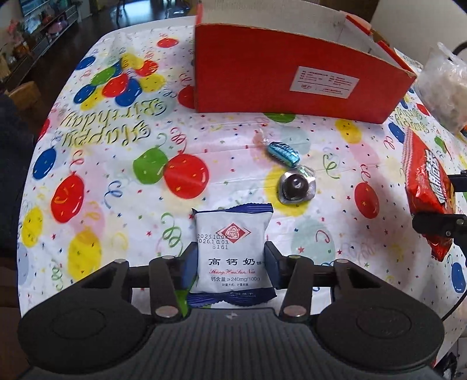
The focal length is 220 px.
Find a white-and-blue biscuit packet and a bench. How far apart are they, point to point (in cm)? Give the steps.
White-and-blue biscuit packet: pixel (231, 248), depth ≈ 14.9 cm
Bench: pixel (116, 163), depth ≈ 19.6 cm
Difference across the image ≈ 13.4 cm
Depth difference = 19.6 − 14.9 = 4.7 cm
Distance = √(difference across the image² + depth difference²) = √(13.4² + 4.7²) = 14.2 cm
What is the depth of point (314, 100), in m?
0.228
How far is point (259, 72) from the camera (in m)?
0.189
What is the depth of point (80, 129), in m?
0.214
